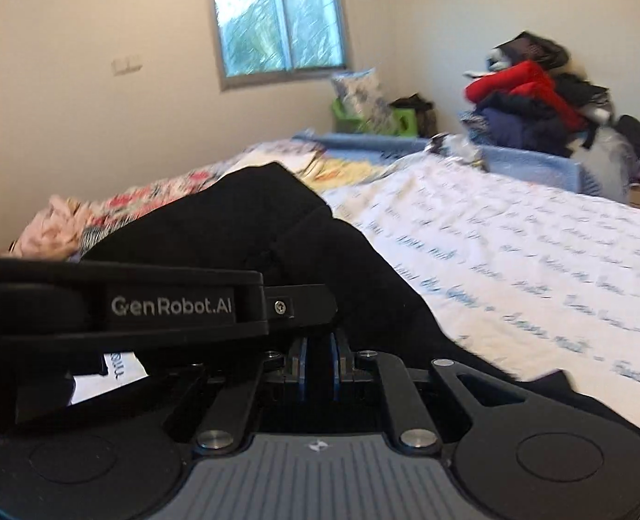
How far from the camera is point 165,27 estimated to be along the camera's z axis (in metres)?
1.815

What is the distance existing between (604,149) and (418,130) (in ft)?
5.325

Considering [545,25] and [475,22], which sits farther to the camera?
[475,22]

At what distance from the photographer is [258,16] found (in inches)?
85.92

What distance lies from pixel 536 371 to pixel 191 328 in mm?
292

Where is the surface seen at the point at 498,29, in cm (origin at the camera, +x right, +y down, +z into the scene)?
(136.5, -175.2, 193.9)

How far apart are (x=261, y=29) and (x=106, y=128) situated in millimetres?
1386

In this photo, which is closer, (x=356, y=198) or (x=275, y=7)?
(x=356, y=198)

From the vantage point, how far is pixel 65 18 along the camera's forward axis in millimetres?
1380

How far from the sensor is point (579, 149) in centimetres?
147.5

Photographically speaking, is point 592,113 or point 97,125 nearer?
point 592,113

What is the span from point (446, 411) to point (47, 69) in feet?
8.482

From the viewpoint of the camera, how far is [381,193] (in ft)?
2.327

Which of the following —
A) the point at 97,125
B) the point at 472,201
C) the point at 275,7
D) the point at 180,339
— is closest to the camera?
the point at 180,339

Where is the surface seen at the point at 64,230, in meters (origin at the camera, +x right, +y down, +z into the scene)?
(-0.972, -0.111, 1.056)

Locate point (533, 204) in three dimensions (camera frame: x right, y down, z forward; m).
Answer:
(0.413, -0.108, 0.574)

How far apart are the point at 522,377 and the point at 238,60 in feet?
8.690

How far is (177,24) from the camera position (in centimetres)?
185.5

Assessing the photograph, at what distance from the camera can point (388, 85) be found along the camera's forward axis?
9.499 feet

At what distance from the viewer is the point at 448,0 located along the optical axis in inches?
83.65

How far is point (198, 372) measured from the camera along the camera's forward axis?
80 mm

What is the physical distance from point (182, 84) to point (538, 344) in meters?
2.465

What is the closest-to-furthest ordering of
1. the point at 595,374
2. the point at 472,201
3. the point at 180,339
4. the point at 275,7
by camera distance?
the point at 180,339 → the point at 595,374 → the point at 472,201 → the point at 275,7
